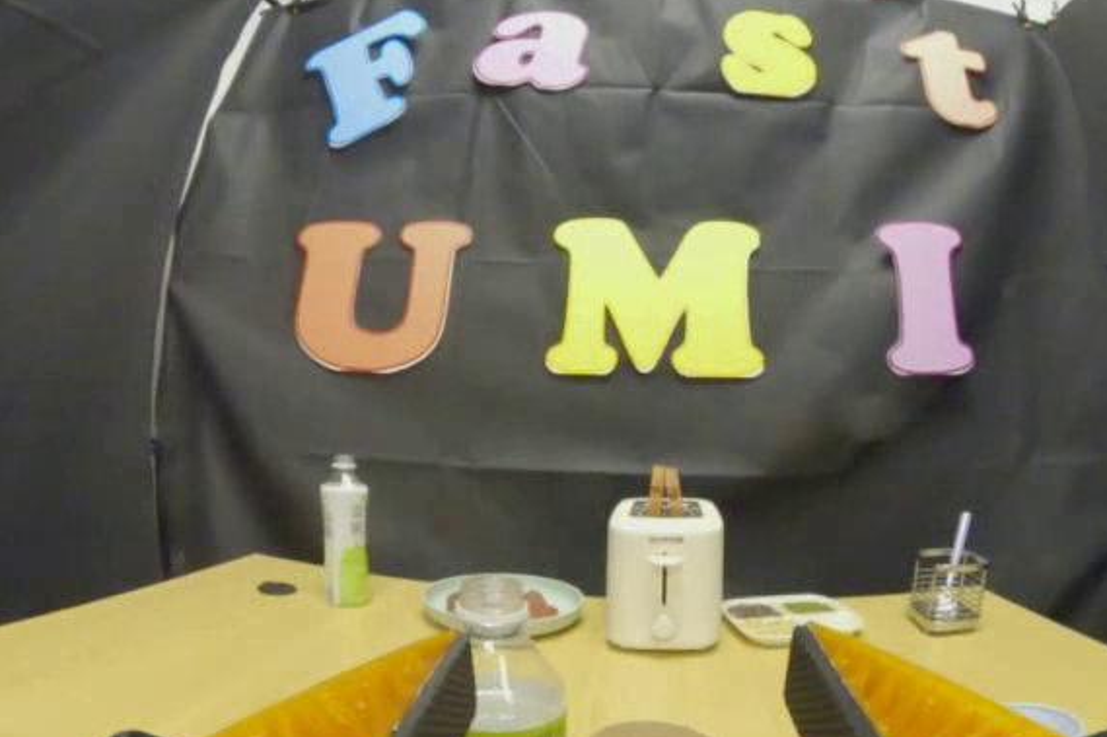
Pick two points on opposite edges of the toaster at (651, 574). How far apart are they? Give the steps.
Actual size ≈ 11.7 cm
Endpoints: (607, 574), (722, 574)
Apparent size = 722 − 607 = 115 px
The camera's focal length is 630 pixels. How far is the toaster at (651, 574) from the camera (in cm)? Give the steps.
Depth = focal length × actual size / apparent size = 630 × 11.7 / 115 = 64.1 cm
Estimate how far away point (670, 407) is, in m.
0.947
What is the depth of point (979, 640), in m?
0.575
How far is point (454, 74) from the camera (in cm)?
102.1
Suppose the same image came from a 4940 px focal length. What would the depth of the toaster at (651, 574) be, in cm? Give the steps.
Depth = focal length × actual size / apparent size = 4940 × 11.7 / 115 = 502.6 cm
